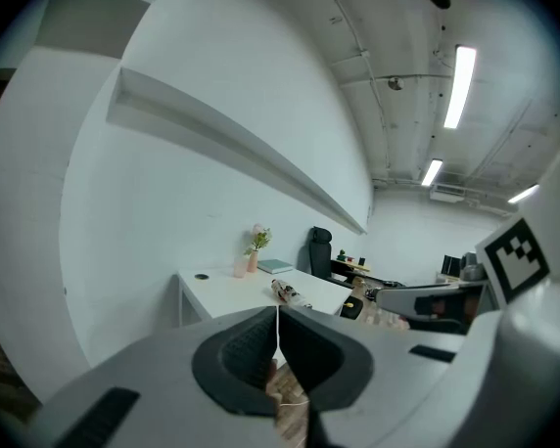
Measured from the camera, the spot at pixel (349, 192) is 208.1 centimetres away.
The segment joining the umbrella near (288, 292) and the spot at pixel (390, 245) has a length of 476.4 centimetres.
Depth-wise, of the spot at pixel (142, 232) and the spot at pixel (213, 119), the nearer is the spot at pixel (142, 232).
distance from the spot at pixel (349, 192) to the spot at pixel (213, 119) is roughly 200.6 centimetres
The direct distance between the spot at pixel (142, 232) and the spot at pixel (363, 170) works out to 358.9 centimetres.
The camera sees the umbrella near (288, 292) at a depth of 53.8 centimetres.
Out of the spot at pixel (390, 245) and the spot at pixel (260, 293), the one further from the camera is the spot at pixel (390, 245).
